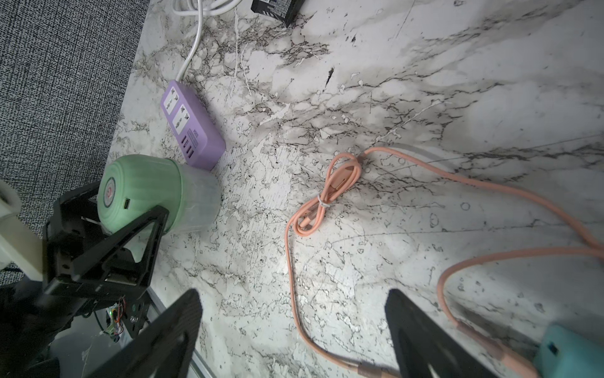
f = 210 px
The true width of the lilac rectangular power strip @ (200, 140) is 6.0 centimeters.
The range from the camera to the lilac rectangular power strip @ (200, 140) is 28.8 centimeters.
